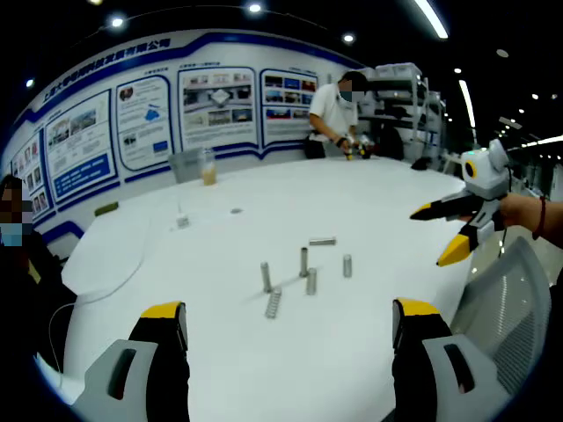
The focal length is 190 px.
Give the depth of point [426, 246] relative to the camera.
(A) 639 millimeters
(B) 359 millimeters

B

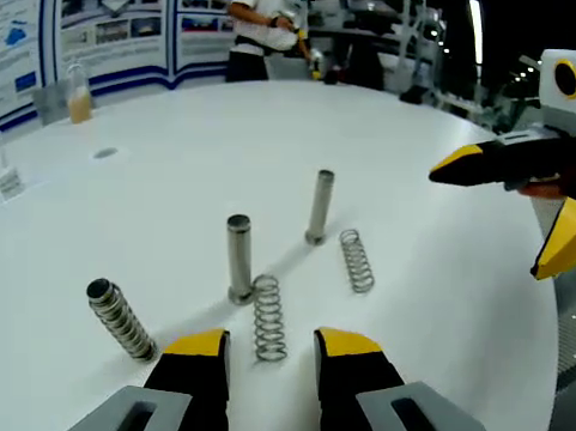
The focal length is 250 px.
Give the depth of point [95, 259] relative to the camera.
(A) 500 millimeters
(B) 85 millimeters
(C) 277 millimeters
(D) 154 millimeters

D

